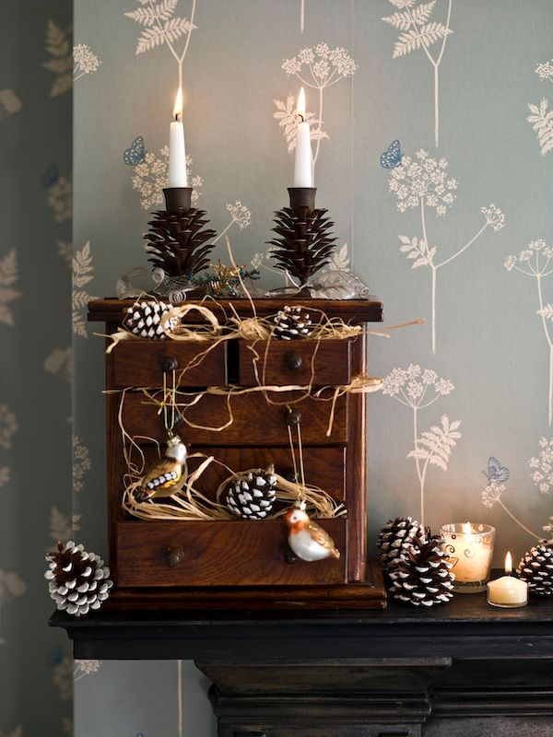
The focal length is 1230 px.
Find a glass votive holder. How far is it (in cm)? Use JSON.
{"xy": [469, 555], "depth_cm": 143.0}
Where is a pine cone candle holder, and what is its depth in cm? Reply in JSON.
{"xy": [301, 236], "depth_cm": 139.0}
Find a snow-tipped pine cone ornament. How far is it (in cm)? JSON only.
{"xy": [76, 579], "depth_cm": 133.1}
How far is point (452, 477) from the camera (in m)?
1.517
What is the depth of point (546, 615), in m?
1.359
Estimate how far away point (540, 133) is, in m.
1.495
